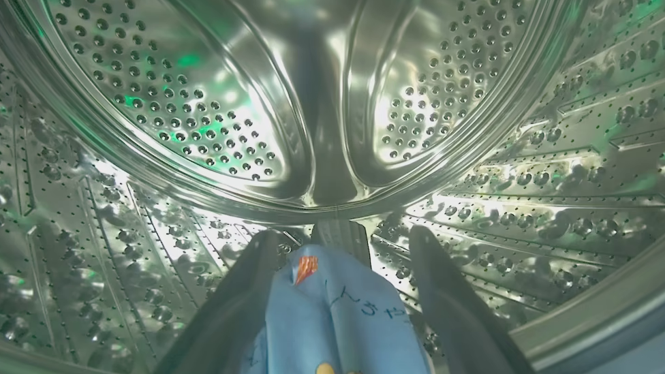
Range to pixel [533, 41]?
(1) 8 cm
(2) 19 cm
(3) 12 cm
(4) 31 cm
(4)
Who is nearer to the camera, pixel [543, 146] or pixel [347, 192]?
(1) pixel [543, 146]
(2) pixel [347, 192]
(1)
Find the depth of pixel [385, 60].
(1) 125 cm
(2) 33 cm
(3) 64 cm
(2)
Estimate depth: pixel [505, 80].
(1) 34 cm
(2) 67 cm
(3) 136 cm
(1)
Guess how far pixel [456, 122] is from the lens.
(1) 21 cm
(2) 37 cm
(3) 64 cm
(2)
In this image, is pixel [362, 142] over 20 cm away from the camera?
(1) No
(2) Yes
(2)
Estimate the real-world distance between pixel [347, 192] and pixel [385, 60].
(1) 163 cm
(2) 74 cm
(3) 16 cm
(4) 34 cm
(3)
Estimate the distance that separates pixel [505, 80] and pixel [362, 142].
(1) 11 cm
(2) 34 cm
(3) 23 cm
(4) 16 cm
(4)
